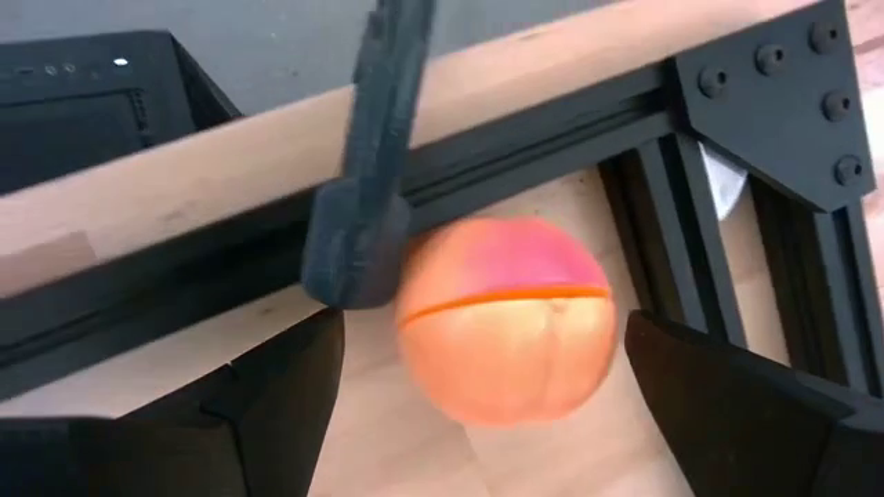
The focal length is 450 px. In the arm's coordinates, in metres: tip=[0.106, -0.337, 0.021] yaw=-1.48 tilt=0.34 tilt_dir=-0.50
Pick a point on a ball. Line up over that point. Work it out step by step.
Ball: at (504, 325)
Where the gripper would land: (481, 329)
Error right in the image: about 0.000 m
Error up in the image: about 0.004 m
Image right, in the arm's axes = (cos(yaw), sin(yaw)) = (cos(-1.48), sin(-1.48)) = (0.091, -0.996)
Image up, in the arm's axes = (-sin(yaw), cos(yaw)) = (0.996, 0.091)
Move = error right * image right + error up * image up = 0.000 * (0.091, -0.996) + 0.004 * (0.996, 0.091) = (0.004, 0.000) m
New position = tip + move = (0.106, -0.337) + (0.004, 0.000) = (0.110, -0.337) m
Distance to move = sqrt(0.004^2 + 0.000^2) = 0.004 m
Lined up before moving (within 0.02 m)? 0.004 < 0.02, so yes
